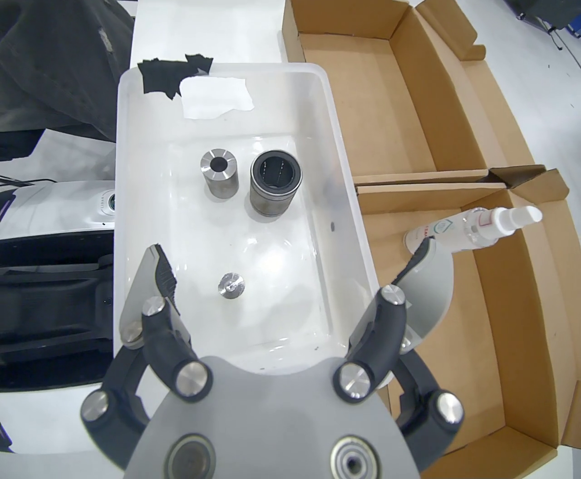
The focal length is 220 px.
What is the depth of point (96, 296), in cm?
50.3
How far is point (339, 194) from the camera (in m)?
0.21
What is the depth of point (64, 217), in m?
0.45
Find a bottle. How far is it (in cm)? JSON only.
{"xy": [472, 227], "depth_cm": 19.7}
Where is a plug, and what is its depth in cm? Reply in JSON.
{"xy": [231, 285], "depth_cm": 20.1}
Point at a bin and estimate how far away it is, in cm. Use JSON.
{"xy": [119, 191], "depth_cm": 16.4}
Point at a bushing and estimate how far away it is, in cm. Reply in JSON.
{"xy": [220, 174], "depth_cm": 22.7}
